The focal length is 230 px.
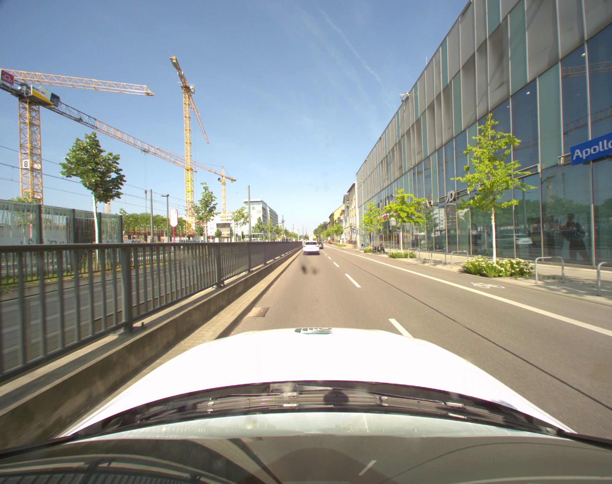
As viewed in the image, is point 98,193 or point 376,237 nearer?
point 98,193

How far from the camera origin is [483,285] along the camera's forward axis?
24.4 ft

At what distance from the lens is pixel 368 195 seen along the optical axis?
148 feet

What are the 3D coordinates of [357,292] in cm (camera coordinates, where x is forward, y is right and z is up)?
(667, 138, -148)

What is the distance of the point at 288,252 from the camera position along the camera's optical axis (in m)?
20.4

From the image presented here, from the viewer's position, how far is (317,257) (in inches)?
817

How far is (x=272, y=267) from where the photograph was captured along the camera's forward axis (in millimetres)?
10573

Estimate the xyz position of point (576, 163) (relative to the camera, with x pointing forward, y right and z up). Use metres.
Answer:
(9.42, 10.94, 3.14)

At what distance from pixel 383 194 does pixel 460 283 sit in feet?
98.0

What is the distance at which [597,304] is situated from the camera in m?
5.15

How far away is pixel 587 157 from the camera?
29.8ft

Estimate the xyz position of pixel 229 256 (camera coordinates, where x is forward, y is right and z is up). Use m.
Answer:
(5.83, -2.05, -0.40)

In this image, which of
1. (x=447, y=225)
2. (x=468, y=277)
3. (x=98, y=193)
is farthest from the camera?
(x=447, y=225)

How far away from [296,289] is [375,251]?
68.6 feet

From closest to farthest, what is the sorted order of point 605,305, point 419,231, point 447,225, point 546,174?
point 605,305 < point 546,174 < point 447,225 < point 419,231

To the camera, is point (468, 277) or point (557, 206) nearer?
point (468, 277)

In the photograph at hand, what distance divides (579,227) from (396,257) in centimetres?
6706

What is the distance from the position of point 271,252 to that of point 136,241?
8.93 m

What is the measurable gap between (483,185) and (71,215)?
1712 cm

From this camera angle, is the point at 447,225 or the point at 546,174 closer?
the point at 546,174

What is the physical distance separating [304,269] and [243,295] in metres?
6.67

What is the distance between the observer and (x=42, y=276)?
69.8 inches

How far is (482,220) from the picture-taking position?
62.3 ft
